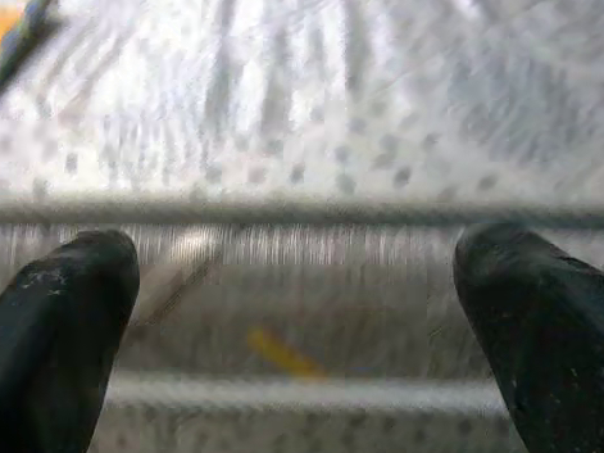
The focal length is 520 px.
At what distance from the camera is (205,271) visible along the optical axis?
7.56 inches

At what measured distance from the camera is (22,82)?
27.4 cm

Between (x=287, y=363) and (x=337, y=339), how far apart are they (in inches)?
0.88

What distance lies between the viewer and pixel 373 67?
27.5 cm

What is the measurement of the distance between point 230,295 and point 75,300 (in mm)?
124

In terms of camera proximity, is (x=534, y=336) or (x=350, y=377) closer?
(x=534, y=336)

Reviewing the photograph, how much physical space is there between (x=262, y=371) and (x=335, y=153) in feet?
0.311

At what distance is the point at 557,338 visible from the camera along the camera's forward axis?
0.237 feet

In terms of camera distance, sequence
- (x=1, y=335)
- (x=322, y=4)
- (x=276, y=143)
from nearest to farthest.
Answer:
(x=1, y=335) < (x=276, y=143) < (x=322, y=4)

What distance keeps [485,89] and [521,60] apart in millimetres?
36

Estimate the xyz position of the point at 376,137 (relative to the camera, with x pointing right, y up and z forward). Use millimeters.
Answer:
(32, 38, 231)

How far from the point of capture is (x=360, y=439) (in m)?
0.236

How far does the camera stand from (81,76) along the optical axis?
0.277m

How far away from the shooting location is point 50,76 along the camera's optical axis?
0.913ft

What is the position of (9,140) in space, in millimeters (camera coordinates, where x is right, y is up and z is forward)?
(-137, 40, 236)

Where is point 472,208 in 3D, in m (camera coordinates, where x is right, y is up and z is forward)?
(0.063, 0.007, 0.199)

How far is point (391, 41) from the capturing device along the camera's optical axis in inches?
11.61

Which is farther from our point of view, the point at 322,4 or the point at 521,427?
the point at 322,4

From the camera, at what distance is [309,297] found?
0.193 m

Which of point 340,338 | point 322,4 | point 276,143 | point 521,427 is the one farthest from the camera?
point 322,4

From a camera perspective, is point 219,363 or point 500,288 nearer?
point 500,288

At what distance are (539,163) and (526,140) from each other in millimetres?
16

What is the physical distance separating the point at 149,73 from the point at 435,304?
0.624 feet
